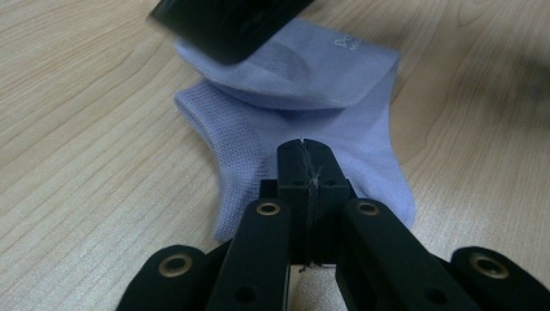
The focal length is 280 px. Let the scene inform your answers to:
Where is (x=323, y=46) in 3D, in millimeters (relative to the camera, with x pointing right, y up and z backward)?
(24, 54, -137)

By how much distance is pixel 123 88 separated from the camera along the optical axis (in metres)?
0.13

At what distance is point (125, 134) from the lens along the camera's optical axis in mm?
118

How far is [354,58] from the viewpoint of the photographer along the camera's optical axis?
135mm

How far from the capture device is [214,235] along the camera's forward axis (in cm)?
9.6

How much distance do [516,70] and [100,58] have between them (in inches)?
8.80

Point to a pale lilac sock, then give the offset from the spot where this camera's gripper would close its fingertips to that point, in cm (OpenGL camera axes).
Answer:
(305, 109), offset (0.3, 2.6, 0.1)

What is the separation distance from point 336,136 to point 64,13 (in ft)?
0.52

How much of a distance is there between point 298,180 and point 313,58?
0.254 feet

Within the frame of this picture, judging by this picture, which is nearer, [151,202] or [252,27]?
[252,27]

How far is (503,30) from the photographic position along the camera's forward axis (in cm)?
17.5

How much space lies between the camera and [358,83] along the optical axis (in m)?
0.12

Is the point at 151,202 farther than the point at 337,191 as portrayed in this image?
Yes

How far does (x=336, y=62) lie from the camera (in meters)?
0.13

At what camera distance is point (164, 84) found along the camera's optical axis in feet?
0.43

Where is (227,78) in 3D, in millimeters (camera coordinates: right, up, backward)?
(-18, 29, -105)

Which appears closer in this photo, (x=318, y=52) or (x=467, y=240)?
(x=467, y=240)

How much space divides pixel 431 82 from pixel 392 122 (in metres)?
0.04
